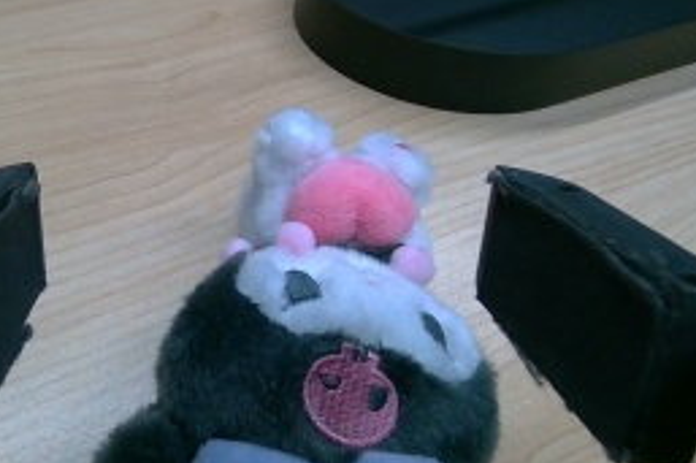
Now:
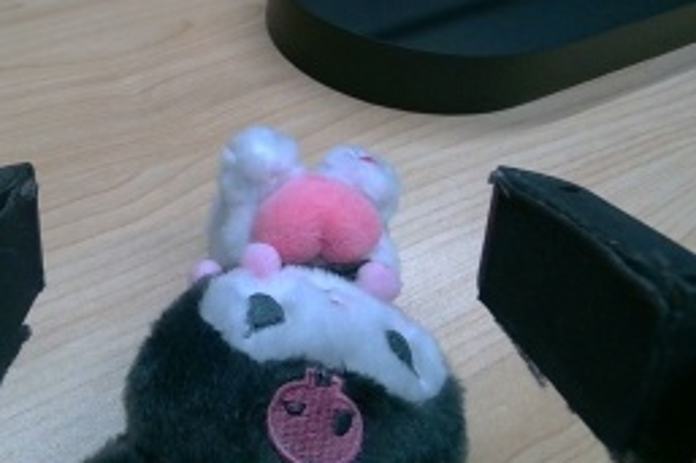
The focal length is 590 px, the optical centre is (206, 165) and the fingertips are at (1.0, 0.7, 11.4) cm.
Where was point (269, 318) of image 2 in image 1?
[305, 293]
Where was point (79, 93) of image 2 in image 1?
[107, 77]
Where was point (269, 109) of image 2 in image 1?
[296, 100]
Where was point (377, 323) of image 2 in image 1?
[413, 304]
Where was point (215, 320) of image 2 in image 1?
[252, 293]
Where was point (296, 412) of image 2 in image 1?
[332, 386]
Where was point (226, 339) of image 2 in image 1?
[263, 312]
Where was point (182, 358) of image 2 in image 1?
[219, 329]
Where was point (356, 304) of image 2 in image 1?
[391, 285]
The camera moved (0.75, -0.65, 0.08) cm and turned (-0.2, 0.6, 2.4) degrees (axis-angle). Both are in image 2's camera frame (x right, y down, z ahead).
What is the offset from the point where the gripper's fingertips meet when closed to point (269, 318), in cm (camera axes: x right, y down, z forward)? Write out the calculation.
Same point in image 1: (305, 293)
Lens distortion: small
Without the rotation = (305, 293) rotated by (0.2, -0.6, -2.4) degrees = (304, 287)
Parallax in x = 304 - 269 = 35 px
Pixels from centre = 304 - 206 = 98 px
Depth = (focal length * move right - pixels from centre * move ahead) / parallax = (590 * 0.75 - 98 * 0.08) / 35 = (442.5 - 7.84) / 35 = 434.66 / 35 = 12.4 cm
Right of the camera = (x - centre x) * depth / focal length = (269 - 206) * 12.4 / 590 = 1.3 cm
Down from the camera = (y - centre y) * depth / focal length = (318 - 165) * 12.4 / 590 = 3.2 cm
From the fingertips = (right, down, depth) - fingertips = (1.3, 3.2, 12.4) - (1.0, 0.7, 11.4) = (0.3, 2.5, 1.0) cm
Is that point where the fingertips would close? no
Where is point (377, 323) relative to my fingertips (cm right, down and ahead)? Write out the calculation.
Same point in image 1: (413, 304)
Lens distortion: small
Without the rotation = (413, 304) rotated by (0.2, -0.6, -2.4) degrees = (411, 293)
Parallax in x = 411 - 377 = 34 px
Pixels from centre = 411 - 206 = 205 px
Depth = (focal length * move right - pixels from centre * move ahead) / parallax = (590 * 0.75 - 205 * 0.08) / 34 = (442.5 - 16.4) / 34 = 426.1 / 34 = 12.5 cm
Right of the camera = (x - centre x) * depth / focal length = (377 - 206) * 12.5 / 590 = 3.6 cm
Down from the camera = (y - centre y) * depth / focal length = (323 - 165) * 12.5 / 590 = 3.3 cm
From the fingertips = (right, down, depth) - fingertips = (3.6, 3.3, 12.5) - (1.0, 0.7, 11.4) = (2.6, 2.6, 1.1) cm
Is that point where the fingertips would close? no
